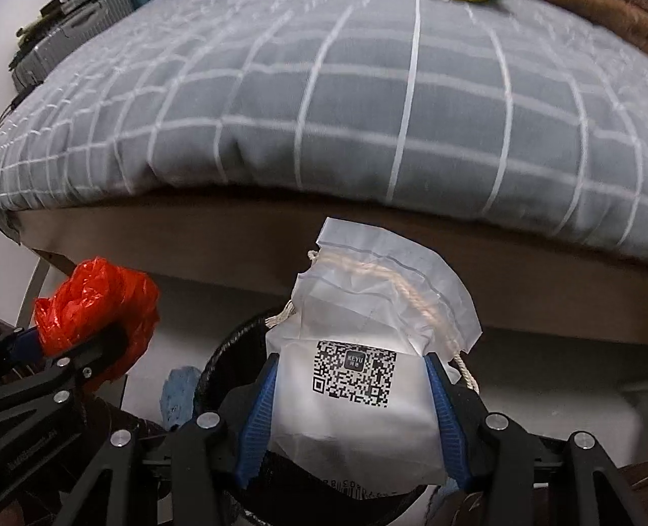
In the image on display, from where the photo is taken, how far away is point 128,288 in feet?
0.454

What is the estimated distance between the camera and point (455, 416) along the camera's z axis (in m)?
0.072

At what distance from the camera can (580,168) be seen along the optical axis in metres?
0.116

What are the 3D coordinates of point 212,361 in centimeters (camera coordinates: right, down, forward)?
(-13.6, 11.5, 34.3)

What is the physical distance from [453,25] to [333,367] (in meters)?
0.217

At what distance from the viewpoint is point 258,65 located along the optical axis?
0.501 ft

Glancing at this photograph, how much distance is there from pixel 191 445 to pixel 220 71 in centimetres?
19.1

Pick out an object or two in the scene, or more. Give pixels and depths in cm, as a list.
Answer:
- QR code (353, 389): 9.2 cm

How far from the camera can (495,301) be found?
0.858ft

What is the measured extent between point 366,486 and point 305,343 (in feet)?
0.180

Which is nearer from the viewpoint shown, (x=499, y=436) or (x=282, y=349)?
(x=499, y=436)

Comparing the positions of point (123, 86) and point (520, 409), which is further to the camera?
point (520, 409)

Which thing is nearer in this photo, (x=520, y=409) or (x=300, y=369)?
(x=300, y=369)

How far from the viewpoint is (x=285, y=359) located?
0.104 meters

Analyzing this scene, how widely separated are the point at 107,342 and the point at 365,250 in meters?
0.137

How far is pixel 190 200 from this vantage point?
24.0cm

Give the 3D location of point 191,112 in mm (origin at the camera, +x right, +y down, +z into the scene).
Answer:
(-79, -88, 156)

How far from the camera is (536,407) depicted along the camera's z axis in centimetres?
45.3
